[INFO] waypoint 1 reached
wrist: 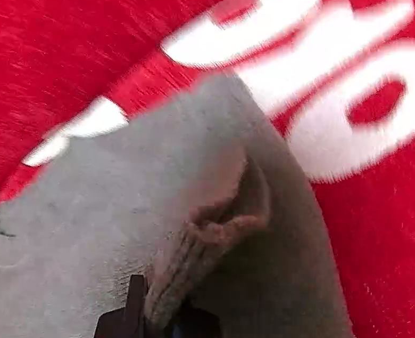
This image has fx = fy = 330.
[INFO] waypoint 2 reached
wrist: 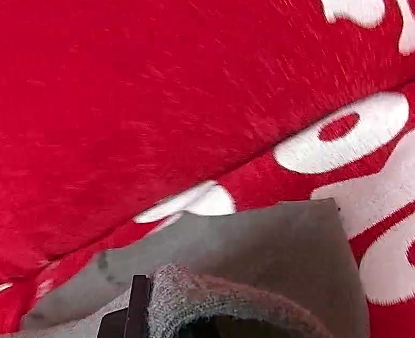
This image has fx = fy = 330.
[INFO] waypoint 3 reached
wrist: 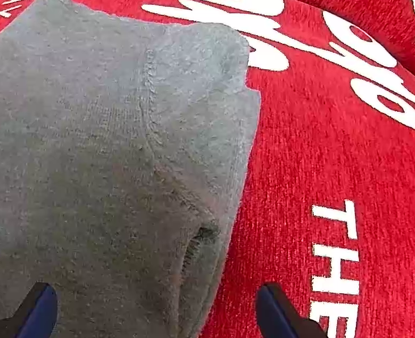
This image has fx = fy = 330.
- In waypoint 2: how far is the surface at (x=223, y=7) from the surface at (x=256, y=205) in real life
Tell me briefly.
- Close to 16.8 cm.
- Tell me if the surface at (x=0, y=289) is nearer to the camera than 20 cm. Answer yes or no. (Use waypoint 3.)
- yes
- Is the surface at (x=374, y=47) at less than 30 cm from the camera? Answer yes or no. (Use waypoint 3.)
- no
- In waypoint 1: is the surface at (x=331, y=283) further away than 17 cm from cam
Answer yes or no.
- no
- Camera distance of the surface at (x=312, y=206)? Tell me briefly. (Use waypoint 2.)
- I'd estimate 23.9 cm.
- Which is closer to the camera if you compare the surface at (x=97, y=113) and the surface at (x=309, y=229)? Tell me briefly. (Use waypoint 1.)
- The surface at (x=309, y=229) is the nearer one.
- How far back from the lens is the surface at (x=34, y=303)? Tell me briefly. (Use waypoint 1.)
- Approximately 17.8 cm.
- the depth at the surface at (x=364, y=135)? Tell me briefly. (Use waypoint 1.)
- Around 15.1 cm.
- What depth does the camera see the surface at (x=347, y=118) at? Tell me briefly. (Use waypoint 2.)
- The surface at (x=347, y=118) sits about 27.8 cm away.
